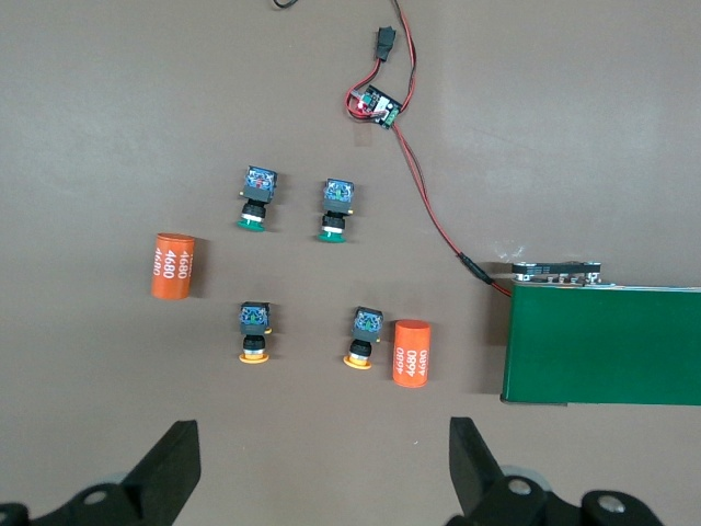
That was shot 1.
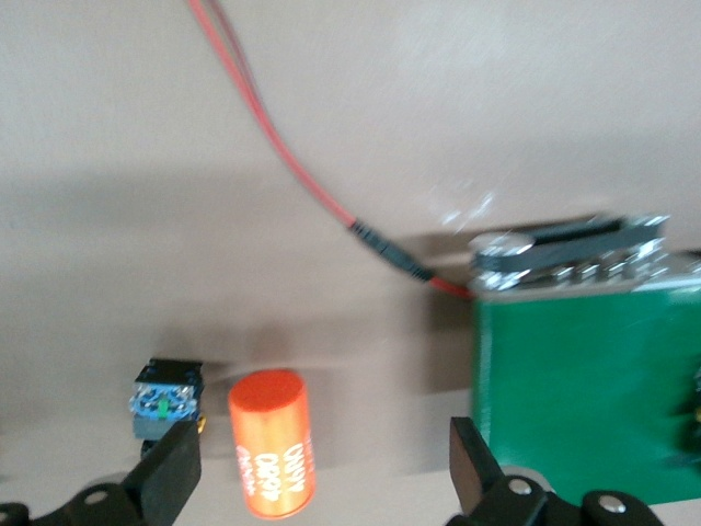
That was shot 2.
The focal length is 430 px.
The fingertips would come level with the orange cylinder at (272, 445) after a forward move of 3.2 inches.
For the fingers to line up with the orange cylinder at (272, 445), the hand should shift 1.5 inches to the left.
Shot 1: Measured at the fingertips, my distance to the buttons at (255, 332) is 16.3 inches.
